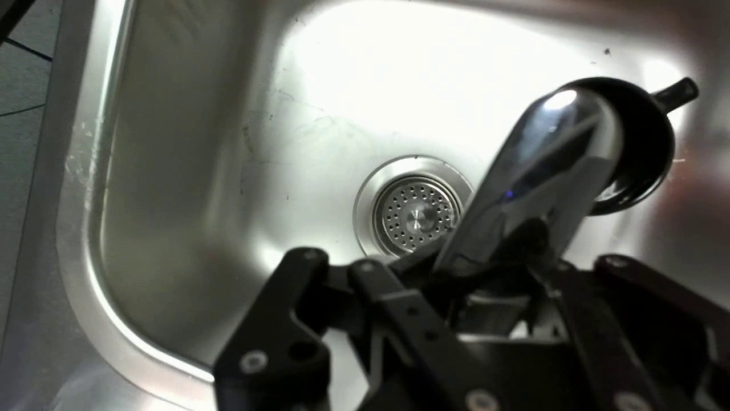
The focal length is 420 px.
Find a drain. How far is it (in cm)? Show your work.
Location: (409, 206)
Opposite edges: (355, 230), (461, 175)
Apparent size = √((461 − 355)² + (230 − 175)²) = 119 px
True size ≈ 11.2 cm
Depth = focal length × true size / apparent size = 420 × 11.2 / 119 = 39.5 cm
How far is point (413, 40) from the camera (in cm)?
38.2
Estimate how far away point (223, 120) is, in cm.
39.8
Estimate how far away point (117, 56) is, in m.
0.277
